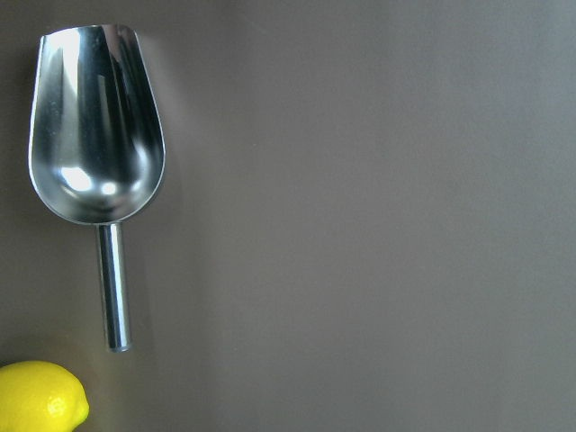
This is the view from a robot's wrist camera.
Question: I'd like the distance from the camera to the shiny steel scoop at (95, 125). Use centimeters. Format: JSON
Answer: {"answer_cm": 30.8}

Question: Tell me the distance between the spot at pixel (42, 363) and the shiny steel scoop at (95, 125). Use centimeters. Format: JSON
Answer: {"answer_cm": 21.0}

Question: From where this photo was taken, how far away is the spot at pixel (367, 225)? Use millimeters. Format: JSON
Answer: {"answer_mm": 347}

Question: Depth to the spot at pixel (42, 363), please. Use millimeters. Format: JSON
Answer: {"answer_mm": 355}

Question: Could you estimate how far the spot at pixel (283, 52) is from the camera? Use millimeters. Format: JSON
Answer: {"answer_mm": 318}

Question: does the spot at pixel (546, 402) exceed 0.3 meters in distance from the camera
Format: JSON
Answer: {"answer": true}

